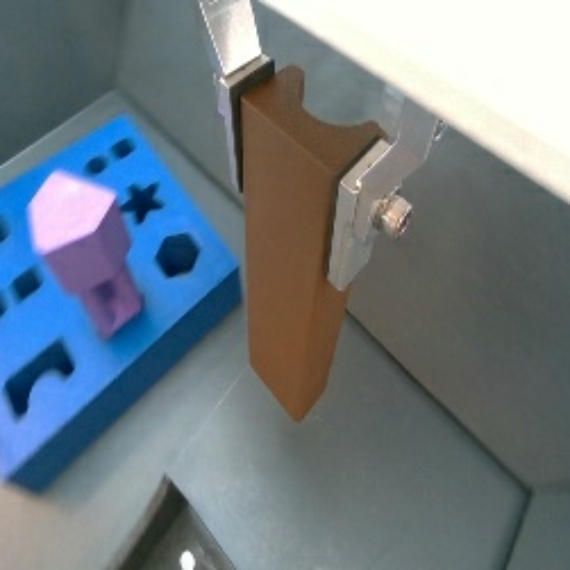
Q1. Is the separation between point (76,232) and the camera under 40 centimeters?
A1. yes

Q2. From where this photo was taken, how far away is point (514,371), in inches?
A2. 12.2 inches

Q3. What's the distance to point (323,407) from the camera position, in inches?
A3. 13.5 inches

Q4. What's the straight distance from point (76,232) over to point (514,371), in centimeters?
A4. 35.5 centimeters

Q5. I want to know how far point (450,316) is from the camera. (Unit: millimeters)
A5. 330 millimeters

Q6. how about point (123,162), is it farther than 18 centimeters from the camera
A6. yes

